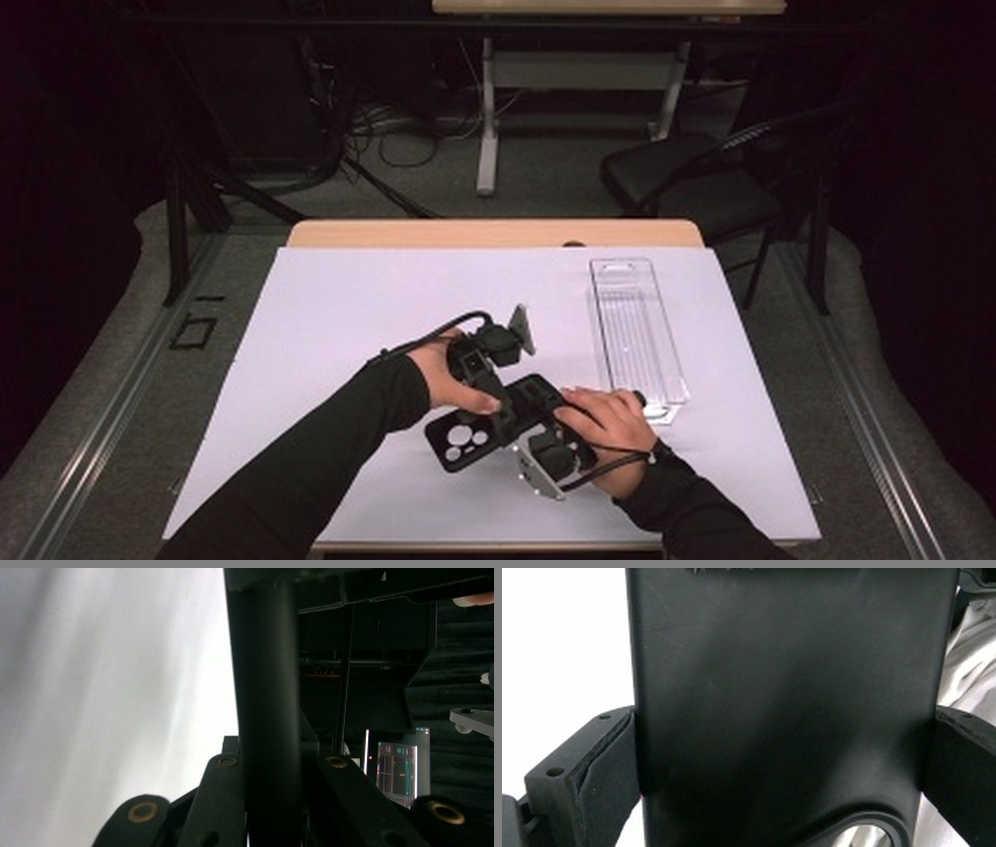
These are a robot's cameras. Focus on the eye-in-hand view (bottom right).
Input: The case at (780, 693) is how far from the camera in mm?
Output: 77 mm.
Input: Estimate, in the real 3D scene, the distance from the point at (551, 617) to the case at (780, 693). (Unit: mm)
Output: 130 mm.
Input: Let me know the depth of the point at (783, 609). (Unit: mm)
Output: 74 mm.
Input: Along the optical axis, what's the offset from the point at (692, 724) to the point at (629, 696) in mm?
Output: 96 mm.
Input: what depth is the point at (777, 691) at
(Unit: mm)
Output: 77 mm.
